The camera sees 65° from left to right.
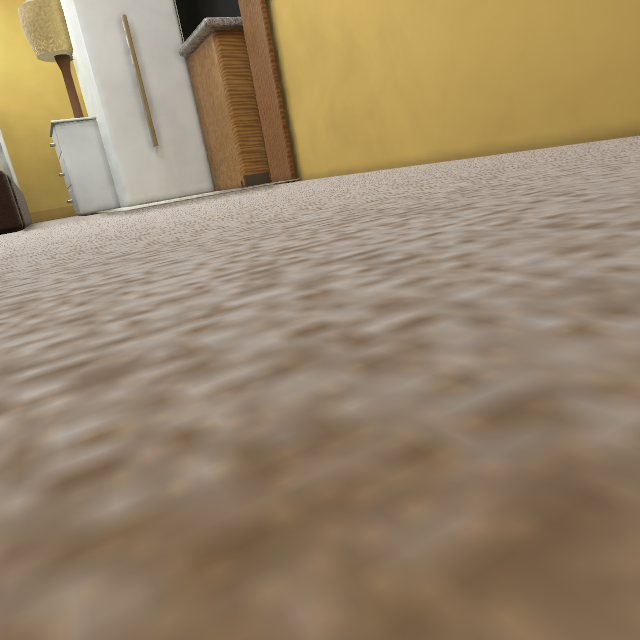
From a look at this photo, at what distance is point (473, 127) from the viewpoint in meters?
1.63

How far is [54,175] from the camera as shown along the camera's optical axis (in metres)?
4.56

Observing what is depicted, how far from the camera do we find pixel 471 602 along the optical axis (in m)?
0.06

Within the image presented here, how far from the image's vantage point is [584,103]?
129.6cm

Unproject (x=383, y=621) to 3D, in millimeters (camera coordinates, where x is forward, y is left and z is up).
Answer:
(62, -8, -37)

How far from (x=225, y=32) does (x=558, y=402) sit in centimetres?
323.8

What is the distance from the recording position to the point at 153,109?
3238 millimetres

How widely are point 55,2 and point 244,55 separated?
4.956 feet

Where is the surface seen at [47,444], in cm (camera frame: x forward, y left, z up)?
(12.5, 6.8, -3.1)

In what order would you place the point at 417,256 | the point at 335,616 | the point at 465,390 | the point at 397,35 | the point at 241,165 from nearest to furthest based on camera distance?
the point at 335,616 → the point at 465,390 → the point at 417,256 → the point at 397,35 → the point at 241,165

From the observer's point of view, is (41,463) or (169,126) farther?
(169,126)

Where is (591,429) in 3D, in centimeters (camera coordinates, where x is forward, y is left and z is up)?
(9.3, -5.0, -2.0)

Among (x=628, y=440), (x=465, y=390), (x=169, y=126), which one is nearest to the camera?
(x=628, y=440)

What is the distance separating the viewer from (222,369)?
0.510 ft

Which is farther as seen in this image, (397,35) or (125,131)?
(125,131)

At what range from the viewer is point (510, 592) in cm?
6.3

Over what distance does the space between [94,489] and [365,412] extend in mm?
59

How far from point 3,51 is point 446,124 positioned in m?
4.29

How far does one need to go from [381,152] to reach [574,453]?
213.2cm

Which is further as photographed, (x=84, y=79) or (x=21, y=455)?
(x=84, y=79)

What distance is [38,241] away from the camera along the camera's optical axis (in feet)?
3.74

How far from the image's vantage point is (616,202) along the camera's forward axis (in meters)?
0.33

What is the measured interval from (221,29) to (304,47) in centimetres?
76.3
